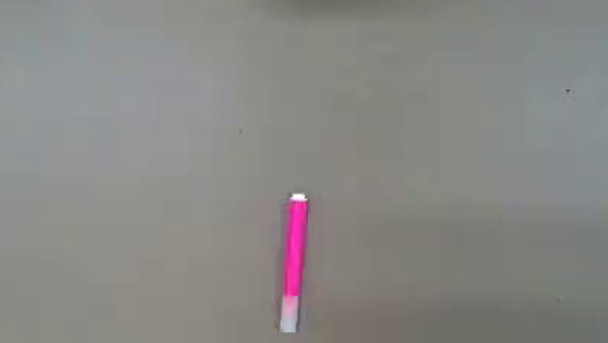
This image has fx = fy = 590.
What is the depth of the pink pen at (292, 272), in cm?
56.8
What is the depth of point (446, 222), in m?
0.558
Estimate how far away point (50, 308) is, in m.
0.588
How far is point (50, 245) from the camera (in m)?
0.577
